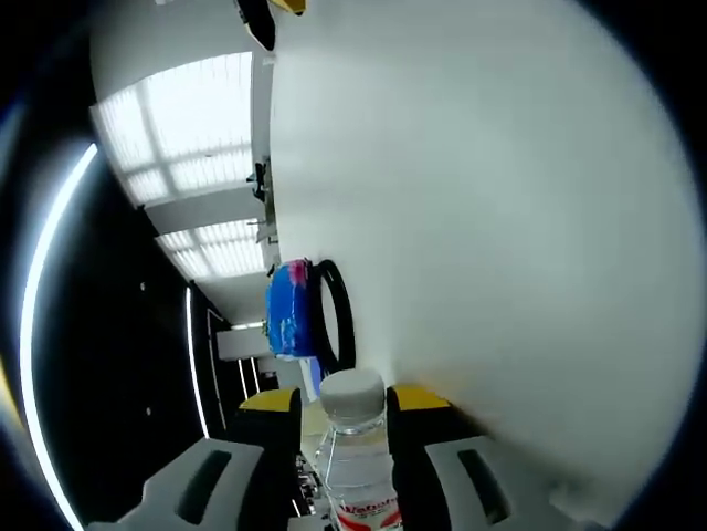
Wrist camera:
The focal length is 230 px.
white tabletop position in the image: (497,221)
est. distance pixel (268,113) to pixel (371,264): 2.34 m
